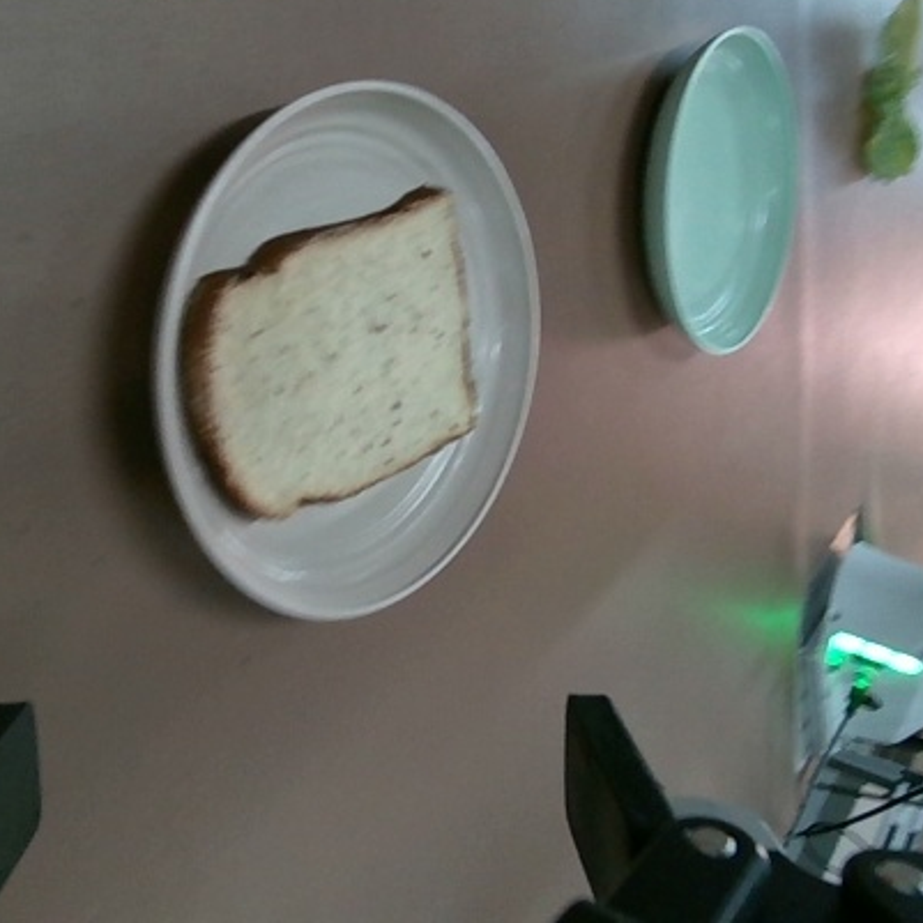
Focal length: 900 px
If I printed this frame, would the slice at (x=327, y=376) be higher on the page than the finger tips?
yes
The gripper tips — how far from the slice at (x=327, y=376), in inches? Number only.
6.8
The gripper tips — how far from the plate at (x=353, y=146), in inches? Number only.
8.9
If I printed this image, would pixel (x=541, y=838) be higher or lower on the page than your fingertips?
lower
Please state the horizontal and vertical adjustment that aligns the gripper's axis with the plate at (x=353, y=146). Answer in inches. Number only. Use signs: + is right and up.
0.2, 5.3
